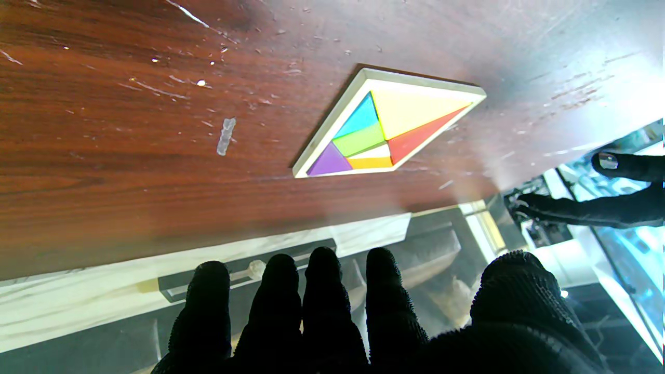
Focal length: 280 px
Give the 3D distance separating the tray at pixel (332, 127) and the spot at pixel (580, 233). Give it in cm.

189.2 cm

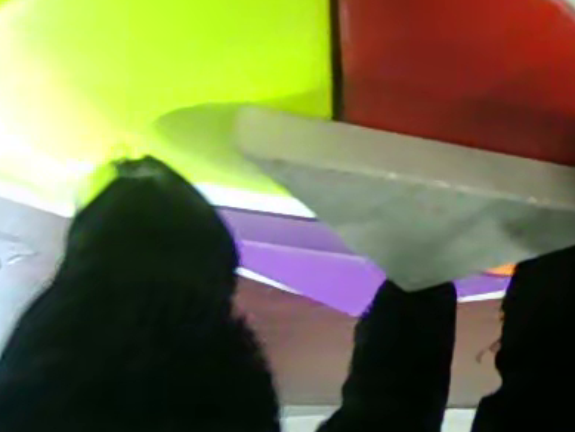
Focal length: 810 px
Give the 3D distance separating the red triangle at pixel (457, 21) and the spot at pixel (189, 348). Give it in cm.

4.7 cm

